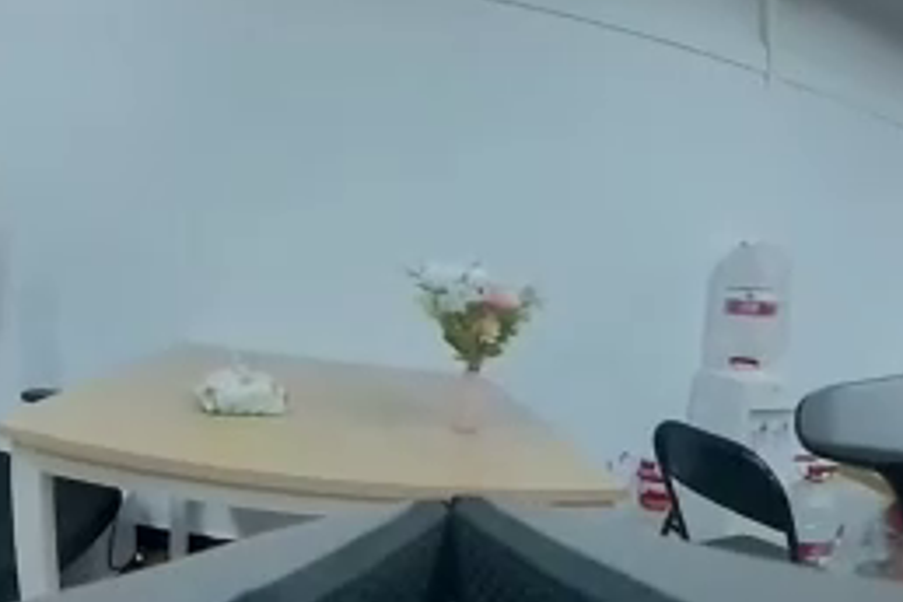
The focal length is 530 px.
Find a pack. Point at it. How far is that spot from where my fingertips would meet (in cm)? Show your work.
Where the fingertips would meet: pixel (487, 499), depth ≈ 11.0 cm
Pack: pixel (243, 390), depth ≈ 92.7 cm
Forward = object depth - fingertip depth = 92.7 - 11.0 = 81.7 cm
Right of the fingertips ≈ -39.4 cm
Down from the fingertips ≈ 19.5 cm
Total distance = √(forward² + right² + down²) = √(81.7² + (-39.4)² + 19.5²) = 92.8 cm
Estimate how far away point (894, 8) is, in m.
2.35
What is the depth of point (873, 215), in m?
2.20
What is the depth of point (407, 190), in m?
1.75
